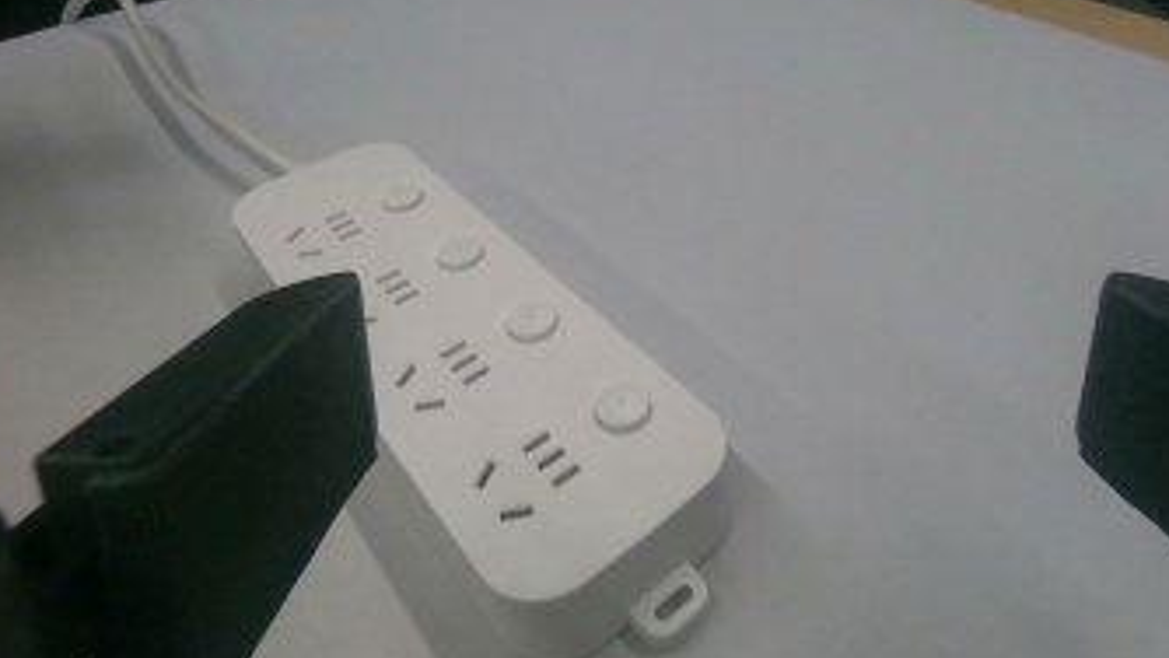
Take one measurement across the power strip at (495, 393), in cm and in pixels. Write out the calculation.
True span ≈ 6.5 cm
Opposite edges: (401, 460), (601, 318)
Apparent span = √((601 - 401)² + (460 - 318)²) = 245 px
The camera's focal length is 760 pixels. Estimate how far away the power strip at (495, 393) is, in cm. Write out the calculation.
Depth = focal length · true span / apparent span = 760 · 6.5 / 245 = 20.2 cm
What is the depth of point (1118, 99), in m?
0.36
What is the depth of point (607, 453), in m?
0.18
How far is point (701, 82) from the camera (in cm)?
39.0
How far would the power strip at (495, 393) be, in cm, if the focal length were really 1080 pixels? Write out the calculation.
Depth = focal length · true span / apparent span = 1080 · 6.5 / 245 = 28.7 cm
